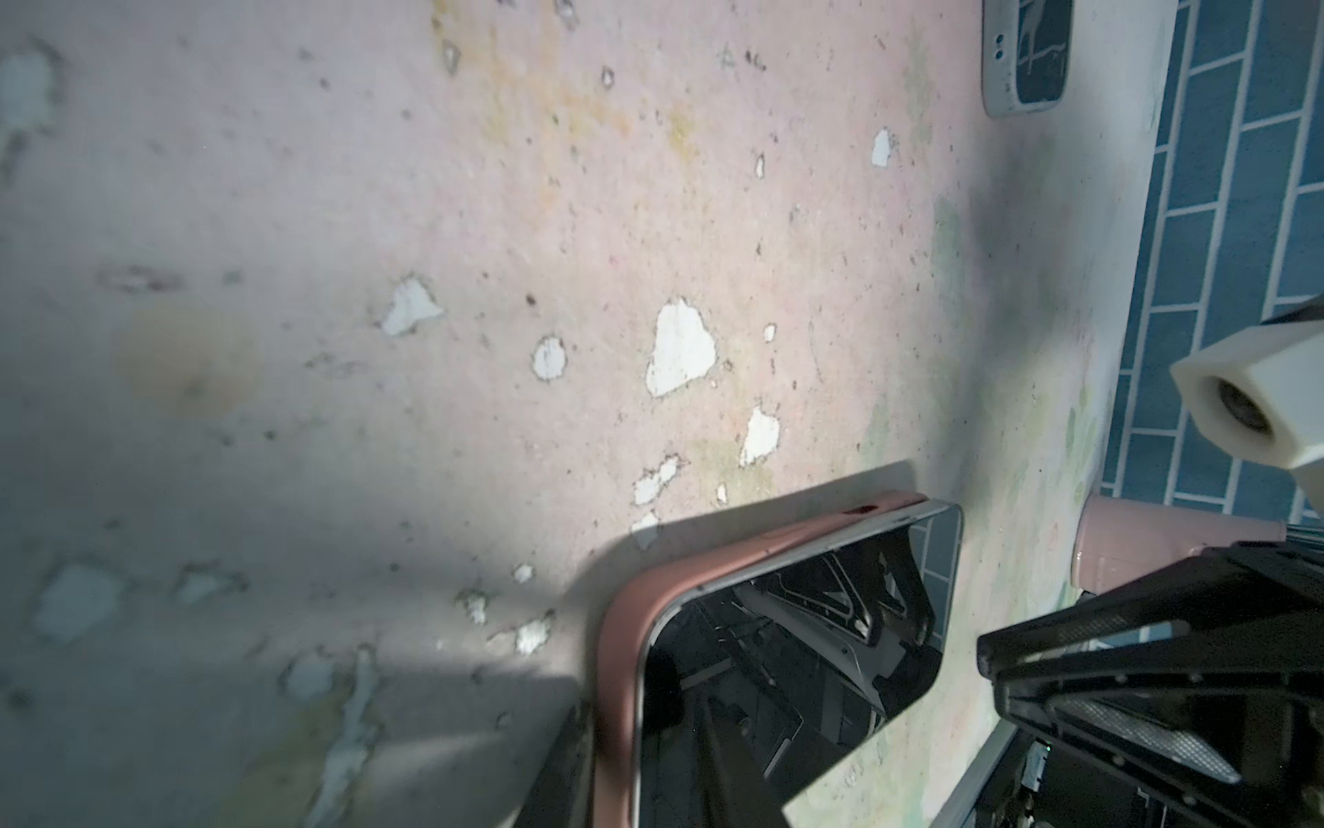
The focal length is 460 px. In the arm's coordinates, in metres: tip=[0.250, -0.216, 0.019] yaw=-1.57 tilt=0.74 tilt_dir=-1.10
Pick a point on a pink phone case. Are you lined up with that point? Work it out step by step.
Pink phone case: pixel (618, 659)
Spot straight below the gripper: (639, 721)
Error right in the image ~ -0.005 m
Error up in the image ~ 0.014 m
Image right, in the arm's axes = (cos(yaw), sin(yaw)) = (cos(-1.57), sin(-1.57)) = (0.001, -1.000)
Image up, in the arm's axes = (-sin(yaw), cos(yaw)) = (1.000, 0.001)
Move = error right * image right + error up * image up = -0.005 * (0.001, -1.000) + 0.014 * (1.000, 0.001) = (0.014, 0.005) m
New position = tip + move = (0.250, -0.216) + (0.014, 0.005) = (0.264, -0.211) m
Length of the move = sqrt(0.014**2 + 0.005**2) = 0.015 m
Lined up (within 0.02 m)? 0.015 < 0.02, so yes
